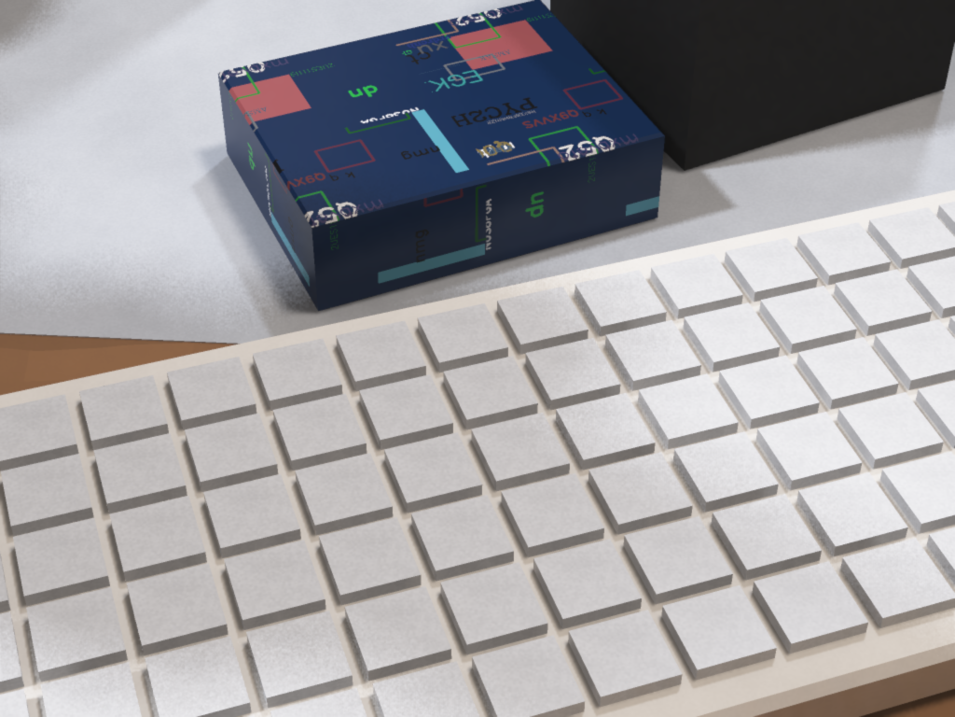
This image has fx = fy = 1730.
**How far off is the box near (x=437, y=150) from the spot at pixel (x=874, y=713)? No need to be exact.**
17cm

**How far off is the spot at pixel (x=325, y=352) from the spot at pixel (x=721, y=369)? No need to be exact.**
9cm

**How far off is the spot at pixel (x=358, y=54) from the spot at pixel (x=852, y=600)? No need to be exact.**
21cm

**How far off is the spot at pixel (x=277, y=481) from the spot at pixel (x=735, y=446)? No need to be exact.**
9cm

